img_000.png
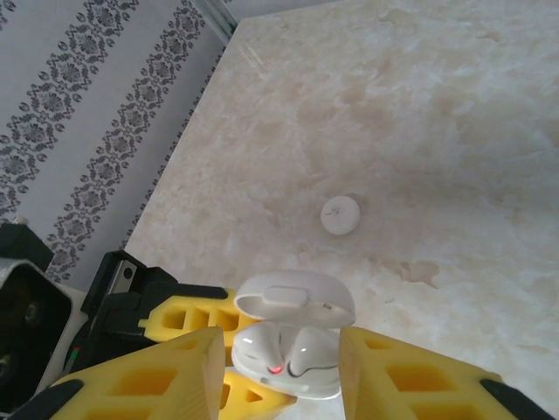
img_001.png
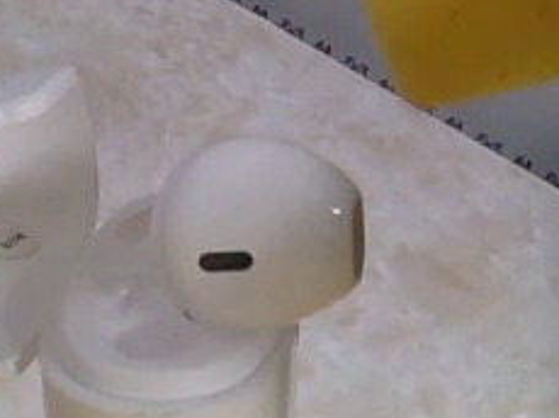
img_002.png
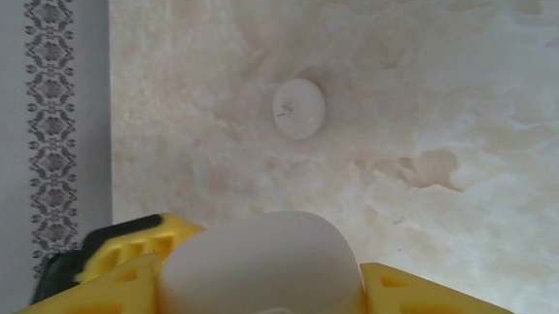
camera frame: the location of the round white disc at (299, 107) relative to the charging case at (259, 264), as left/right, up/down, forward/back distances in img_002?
right 1.2 inches, up 1.9 inches, forward 9.3 inches
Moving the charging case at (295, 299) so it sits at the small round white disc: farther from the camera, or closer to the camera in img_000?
farther
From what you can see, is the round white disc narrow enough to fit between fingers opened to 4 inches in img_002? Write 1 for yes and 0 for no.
1
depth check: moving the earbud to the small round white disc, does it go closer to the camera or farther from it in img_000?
farther
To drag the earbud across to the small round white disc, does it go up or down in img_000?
up
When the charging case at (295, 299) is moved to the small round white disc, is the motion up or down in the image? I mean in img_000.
up
